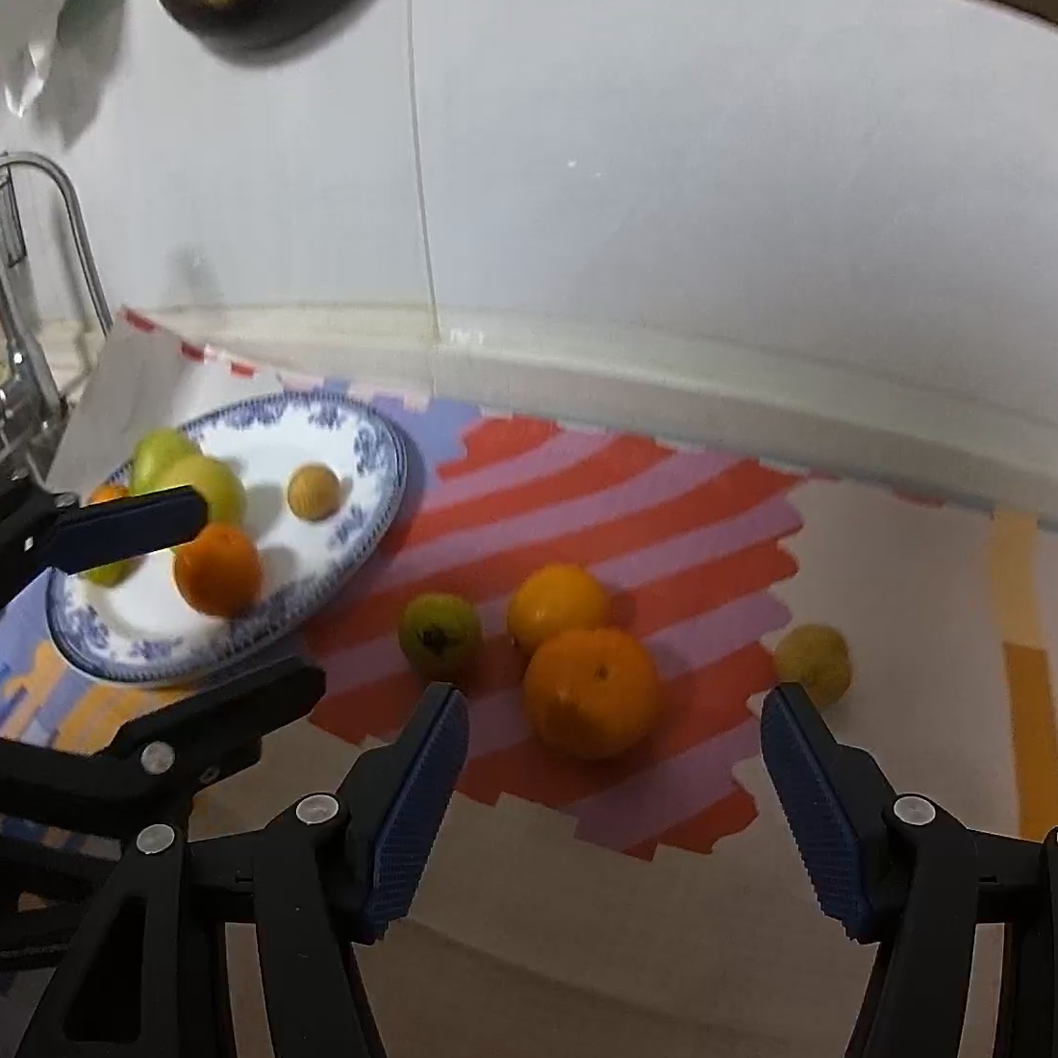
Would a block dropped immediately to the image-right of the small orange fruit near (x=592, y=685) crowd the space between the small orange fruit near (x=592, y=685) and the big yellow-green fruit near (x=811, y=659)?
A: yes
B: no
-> A
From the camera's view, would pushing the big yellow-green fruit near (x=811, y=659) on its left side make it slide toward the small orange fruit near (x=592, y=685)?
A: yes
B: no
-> B
